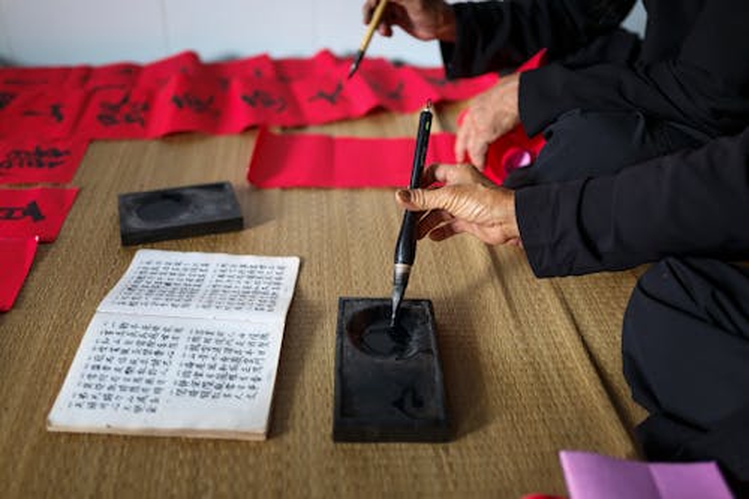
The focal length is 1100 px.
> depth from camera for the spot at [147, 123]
Roughly 156cm.
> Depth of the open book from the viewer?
Roughly 111cm.
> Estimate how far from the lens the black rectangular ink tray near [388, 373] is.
Roughly 109cm.
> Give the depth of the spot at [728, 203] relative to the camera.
Roughly 105cm.
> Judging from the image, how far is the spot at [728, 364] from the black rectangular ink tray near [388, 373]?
Roughly 32cm.
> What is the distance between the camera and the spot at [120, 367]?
Roughly 109cm.
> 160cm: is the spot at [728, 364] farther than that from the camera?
Nope.
